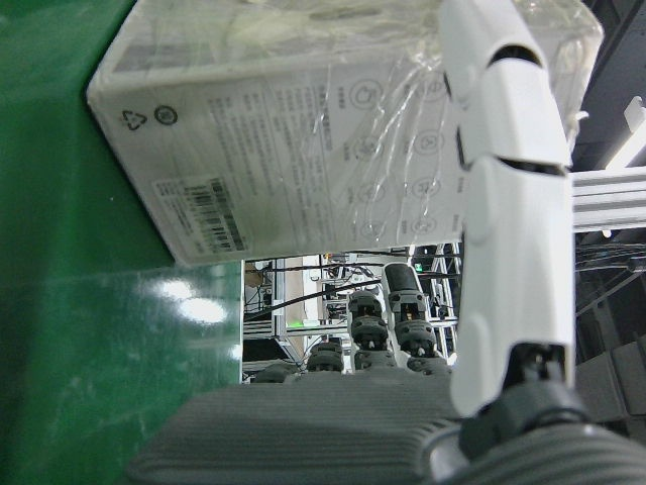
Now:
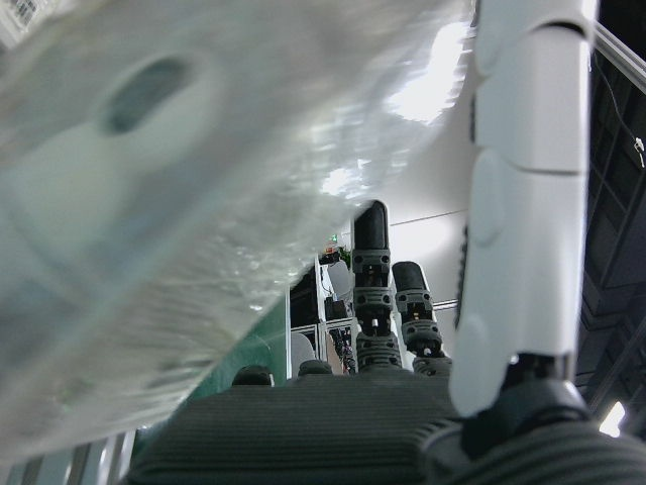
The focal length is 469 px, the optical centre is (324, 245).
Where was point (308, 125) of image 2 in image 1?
out of view
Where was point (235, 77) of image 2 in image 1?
out of view
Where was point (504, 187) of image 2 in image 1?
moved
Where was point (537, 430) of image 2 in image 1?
on the gripper
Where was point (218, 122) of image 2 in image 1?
out of view
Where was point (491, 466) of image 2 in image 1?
on the gripper
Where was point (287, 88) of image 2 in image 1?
out of view
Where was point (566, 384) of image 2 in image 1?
on the gripper
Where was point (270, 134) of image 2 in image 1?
out of view
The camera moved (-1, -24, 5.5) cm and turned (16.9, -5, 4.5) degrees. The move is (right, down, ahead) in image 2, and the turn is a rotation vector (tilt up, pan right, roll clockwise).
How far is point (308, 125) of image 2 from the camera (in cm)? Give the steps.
Match in image 1: out of view, so can't triangulate
Estimated depth: about 10.7 cm
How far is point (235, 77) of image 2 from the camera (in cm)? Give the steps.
Match in image 1: out of view, so can't triangulate
Estimated depth: about 11.1 cm
